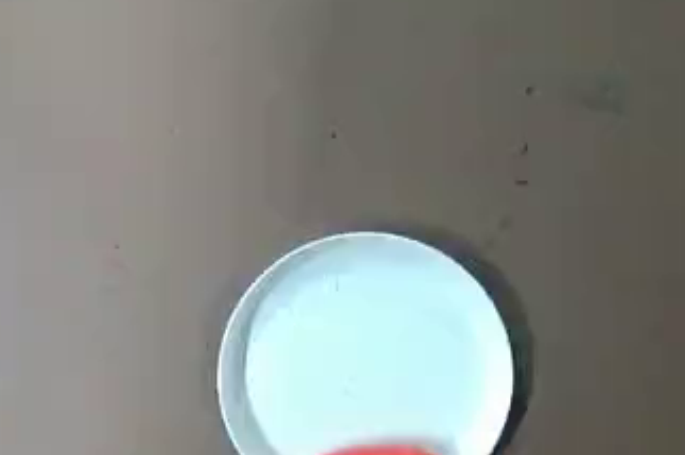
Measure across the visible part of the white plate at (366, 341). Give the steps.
True span ≈ 18.5 cm
Opposite edges: (218, 376), (513, 376)
Span in pixels = 513 - 218 = 295 px
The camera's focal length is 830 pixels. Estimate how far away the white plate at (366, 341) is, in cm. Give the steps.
Depth = focal length · true span / span in pixels = 830 · 18.5 / 295 = 52.1 cm
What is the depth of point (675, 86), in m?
0.49
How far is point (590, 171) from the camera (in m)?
0.51
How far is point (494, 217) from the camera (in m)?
0.51
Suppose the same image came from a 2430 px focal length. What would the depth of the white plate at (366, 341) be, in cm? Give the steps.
Depth = focal length · true span / span in pixels = 2430 · 18.5 / 295 = 152.4 cm
